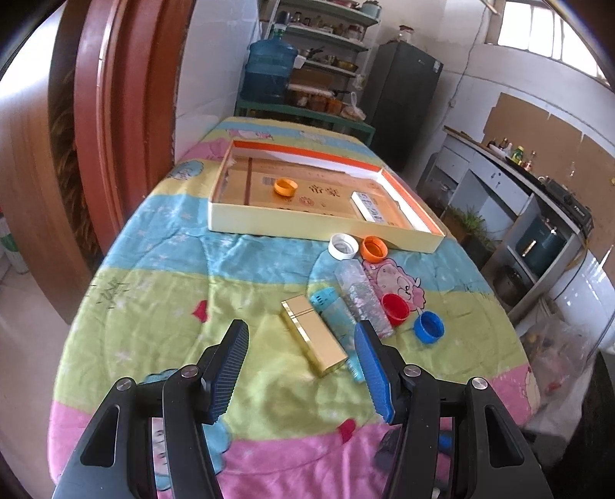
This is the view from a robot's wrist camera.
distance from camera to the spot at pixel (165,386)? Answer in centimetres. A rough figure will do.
6 cm from the camera.
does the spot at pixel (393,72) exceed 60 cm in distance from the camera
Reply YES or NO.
YES
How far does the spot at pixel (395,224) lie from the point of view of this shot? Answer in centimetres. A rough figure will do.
Close to 34 cm.
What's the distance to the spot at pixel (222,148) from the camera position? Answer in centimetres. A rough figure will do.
41 cm or so.
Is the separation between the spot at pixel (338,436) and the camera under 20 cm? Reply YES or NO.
YES
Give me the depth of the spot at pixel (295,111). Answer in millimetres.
Estimated at 1116 mm.
